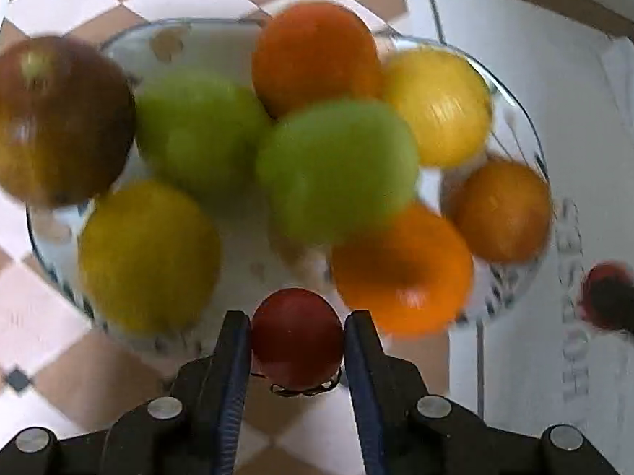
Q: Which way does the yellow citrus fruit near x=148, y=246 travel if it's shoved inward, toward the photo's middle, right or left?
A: right
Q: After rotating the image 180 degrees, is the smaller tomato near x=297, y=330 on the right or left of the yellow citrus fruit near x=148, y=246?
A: left
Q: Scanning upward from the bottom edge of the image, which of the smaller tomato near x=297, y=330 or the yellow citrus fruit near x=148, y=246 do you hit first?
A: the smaller tomato
